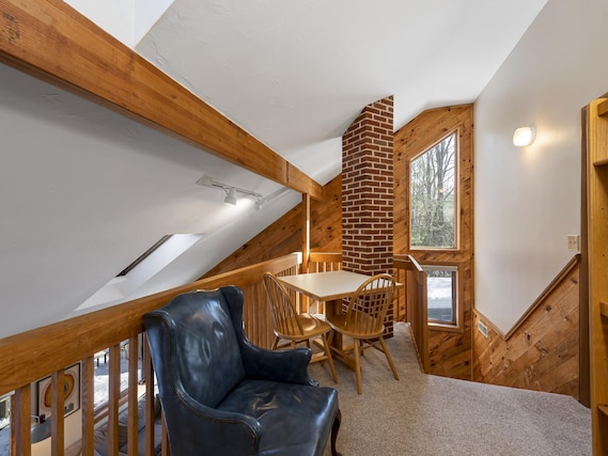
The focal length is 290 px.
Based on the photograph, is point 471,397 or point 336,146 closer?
point 471,397

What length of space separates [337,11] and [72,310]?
3.33 metres

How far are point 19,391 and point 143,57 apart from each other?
4.19 feet

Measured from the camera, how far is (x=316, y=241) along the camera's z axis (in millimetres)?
5332

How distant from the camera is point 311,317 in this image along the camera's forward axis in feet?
8.69

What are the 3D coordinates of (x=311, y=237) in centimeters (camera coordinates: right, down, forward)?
(12, 18, 536)

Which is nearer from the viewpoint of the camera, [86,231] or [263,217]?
[86,231]

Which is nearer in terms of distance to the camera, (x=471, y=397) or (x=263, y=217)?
(x=471, y=397)

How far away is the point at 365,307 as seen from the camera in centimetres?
311

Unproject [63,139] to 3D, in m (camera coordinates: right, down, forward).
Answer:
(-1.09, -0.40, 1.25)

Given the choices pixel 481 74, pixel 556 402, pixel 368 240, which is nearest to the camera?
pixel 556 402

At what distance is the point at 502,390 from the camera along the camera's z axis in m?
2.33

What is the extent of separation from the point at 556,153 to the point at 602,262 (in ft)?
6.41

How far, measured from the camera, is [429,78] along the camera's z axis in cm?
363

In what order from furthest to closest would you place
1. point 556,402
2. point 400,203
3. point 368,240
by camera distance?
point 400,203 → point 368,240 → point 556,402

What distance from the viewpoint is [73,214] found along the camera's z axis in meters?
1.68

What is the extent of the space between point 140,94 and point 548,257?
3485mm

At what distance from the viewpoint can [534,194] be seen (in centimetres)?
310

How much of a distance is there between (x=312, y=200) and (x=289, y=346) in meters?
2.97

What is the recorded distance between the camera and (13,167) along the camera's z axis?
118 centimetres

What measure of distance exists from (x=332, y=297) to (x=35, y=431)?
305 centimetres

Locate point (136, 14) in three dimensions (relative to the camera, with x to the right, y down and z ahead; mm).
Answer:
(-679, -862, 1129)

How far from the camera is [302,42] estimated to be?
169 cm
